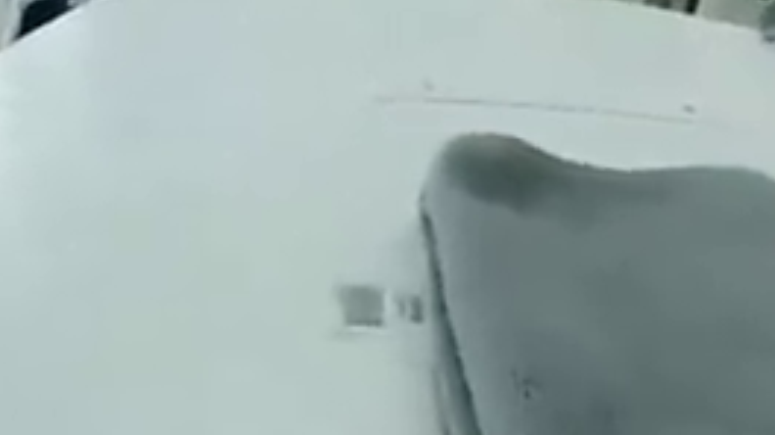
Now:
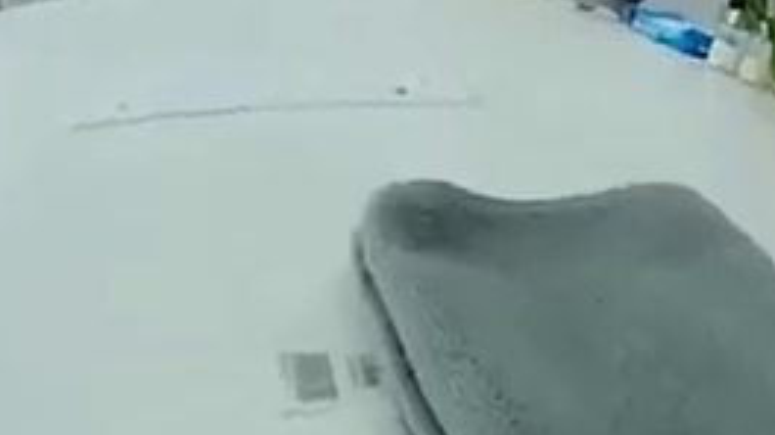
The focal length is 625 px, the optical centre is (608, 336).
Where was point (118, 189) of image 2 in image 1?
hidden
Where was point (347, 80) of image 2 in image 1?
[628, 92]
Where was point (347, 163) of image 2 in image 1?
hidden
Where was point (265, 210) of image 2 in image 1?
hidden
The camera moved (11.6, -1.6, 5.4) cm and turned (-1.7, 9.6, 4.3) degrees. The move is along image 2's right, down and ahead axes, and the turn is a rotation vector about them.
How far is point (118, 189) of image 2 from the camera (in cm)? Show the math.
In image 1: hidden, so can't triangulate
Depth by eye ≈ 23.0 cm
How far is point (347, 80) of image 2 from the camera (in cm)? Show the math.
In image 1: (628, 92)
Lens distortion: too large to triangulate
Depth by eye ≈ 40.5 cm
